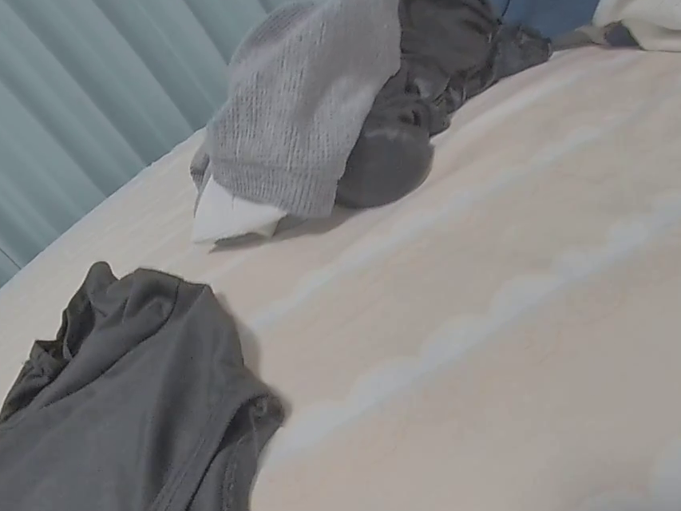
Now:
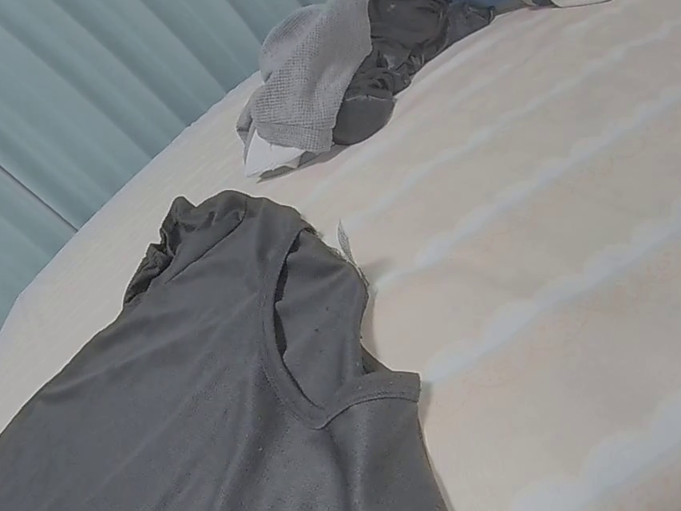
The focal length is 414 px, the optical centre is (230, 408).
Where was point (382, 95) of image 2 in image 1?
[416, 135]
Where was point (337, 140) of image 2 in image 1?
[343, 201]
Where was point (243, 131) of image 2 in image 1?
[198, 174]
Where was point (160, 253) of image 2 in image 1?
[48, 356]
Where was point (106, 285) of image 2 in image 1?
[9, 366]
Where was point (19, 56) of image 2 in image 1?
out of view
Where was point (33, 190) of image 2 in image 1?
out of view
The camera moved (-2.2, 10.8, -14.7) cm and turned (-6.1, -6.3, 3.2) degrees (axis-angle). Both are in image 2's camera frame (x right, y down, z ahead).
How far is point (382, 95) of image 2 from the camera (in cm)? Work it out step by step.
In image 1: (416, 135)
Lens distortion: too large to triangulate
Depth by eye ≈ 32.3 cm
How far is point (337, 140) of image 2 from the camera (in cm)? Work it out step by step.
In image 1: (343, 201)
Lens distortion: too large to triangulate
Depth by eye ≈ 34.4 cm
